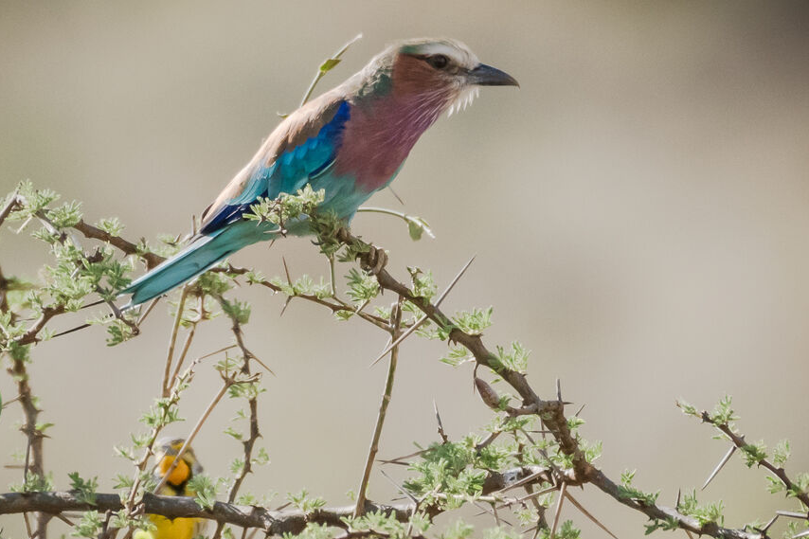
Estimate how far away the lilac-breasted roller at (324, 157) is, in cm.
1008.8
